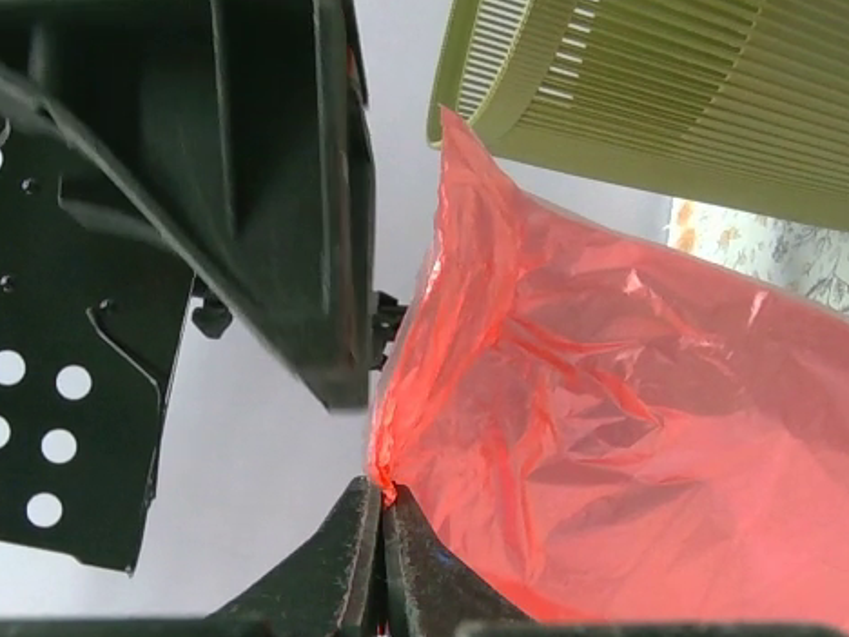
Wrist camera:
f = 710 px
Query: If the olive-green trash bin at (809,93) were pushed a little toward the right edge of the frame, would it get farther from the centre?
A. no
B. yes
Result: B. yes
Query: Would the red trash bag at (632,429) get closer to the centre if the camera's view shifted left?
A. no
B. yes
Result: A. no
